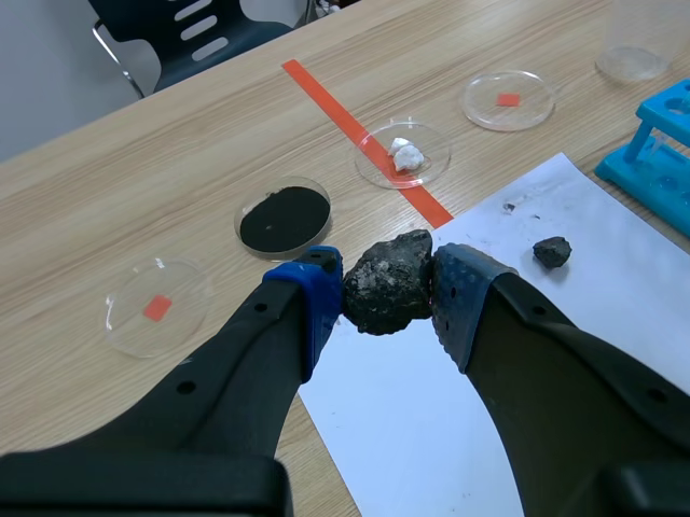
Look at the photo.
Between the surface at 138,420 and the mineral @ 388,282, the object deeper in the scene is the mineral @ 388,282.
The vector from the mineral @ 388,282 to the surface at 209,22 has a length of 1247 mm.
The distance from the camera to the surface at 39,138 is 999 mm.
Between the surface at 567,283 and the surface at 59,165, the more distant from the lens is the surface at 59,165.
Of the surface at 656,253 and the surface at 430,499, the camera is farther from the surface at 656,253.
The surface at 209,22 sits 1118 mm from the camera.
